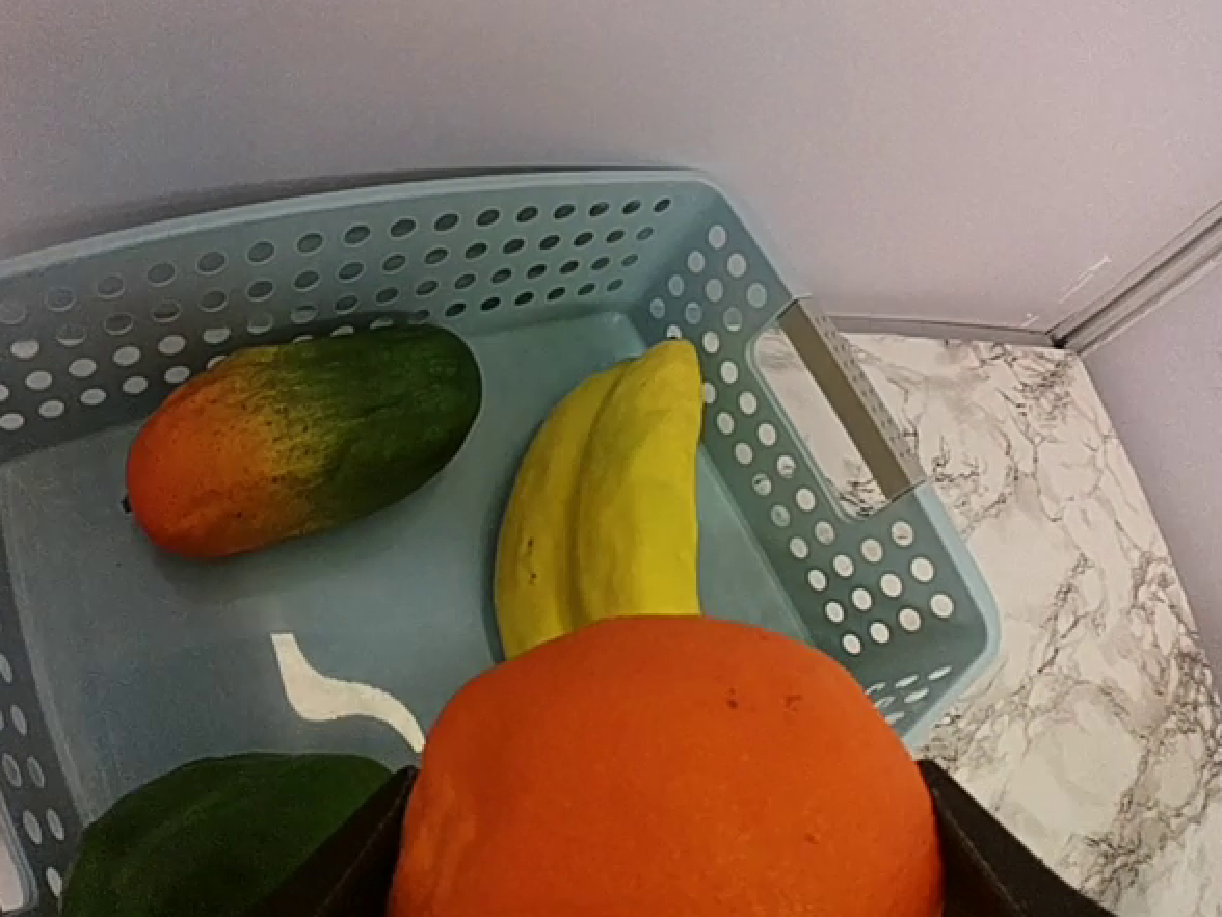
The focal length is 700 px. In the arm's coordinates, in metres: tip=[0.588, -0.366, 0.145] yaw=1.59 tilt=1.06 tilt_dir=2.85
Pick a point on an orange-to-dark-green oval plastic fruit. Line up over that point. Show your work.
Orange-to-dark-green oval plastic fruit: pixel (302, 437)
Spot straight below the gripper: (665, 806)
Error right in the image ≈ -0.067 m
Error up in the image ≈ 0.089 m
Image right, in the arm's axes = (cos(yaw), sin(yaw)) = (cos(1.59), sin(1.59)) = (-0.019, 1.000)
Image up, in the arm's axes = (-sin(yaw), cos(yaw)) = (-1.000, -0.019)
Move = error right * image right + error up * image up = -0.067 * (-0.019, 1.000) + 0.089 * (-1.000, -0.019) = (-0.088, -0.069) m
Goal = tip + move = (0.588, -0.366) + (-0.088, -0.069) = (0.500, -0.435) m
Length of the move = sqrt((-0.088)^2 + (-0.069)^2) = 0.112 m
Already lined up (within 0.02 m)? 0.112 >= 0.02, so no
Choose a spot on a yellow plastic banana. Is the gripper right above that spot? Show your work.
Yellow plastic banana: pixel (533, 568)
Spot straight below the gripper: (665, 806)
Error right in the image ≈ 0.007 m, ignoring height (the point only appears left of the landing spot because of the viewpoint)
Error up in the image ≈ 0.074 m
Image right, in the arm's axes = (cos(yaw), sin(yaw)) = (cos(1.59), sin(1.59)) = (-0.019, 1.000)
Image up, in the arm's axes = (-sin(yaw), cos(yaw)) = (-1.000, -0.019)
Move = error right * image right + error up * image up = 0.007 * (-0.019, 1.000) + 0.074 * (-1.000, -0.019) = (-0.074, 0.006) m
Goal = tip + move = (0.588, -0.366) + (-0.074, 0.006) = (0.514, -0.360) m
Length of the move = sqrt((-0.074)^2 + 0.006^2) = 0.074 m
Lined up (within 0.02 m)? 0.074 >= 0.02, so no
